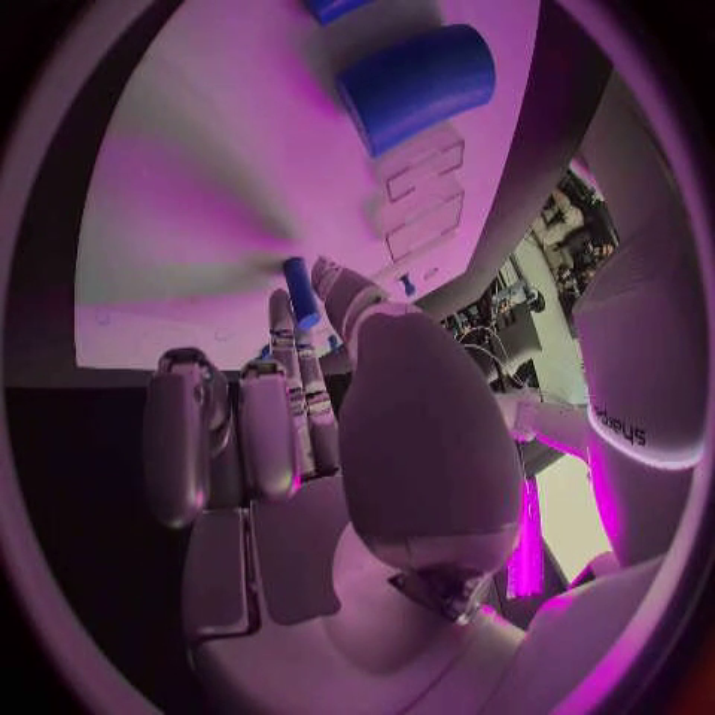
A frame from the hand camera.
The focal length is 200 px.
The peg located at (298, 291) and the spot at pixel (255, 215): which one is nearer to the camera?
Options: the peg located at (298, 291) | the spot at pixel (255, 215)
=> the spot at pixel (255, 215)
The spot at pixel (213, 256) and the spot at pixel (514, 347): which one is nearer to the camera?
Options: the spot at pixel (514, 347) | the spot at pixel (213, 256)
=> the spot at pixel (213, 256)
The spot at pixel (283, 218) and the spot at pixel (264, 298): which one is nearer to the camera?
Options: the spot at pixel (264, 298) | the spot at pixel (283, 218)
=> the spot at pixel (283, 218)
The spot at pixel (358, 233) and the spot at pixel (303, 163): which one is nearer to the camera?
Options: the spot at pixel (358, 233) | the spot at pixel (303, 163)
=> the spot at pixel (303, 163)
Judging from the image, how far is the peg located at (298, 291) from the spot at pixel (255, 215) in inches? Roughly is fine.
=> 2 inches.
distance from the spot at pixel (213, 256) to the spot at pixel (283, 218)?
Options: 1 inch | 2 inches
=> 2 inches
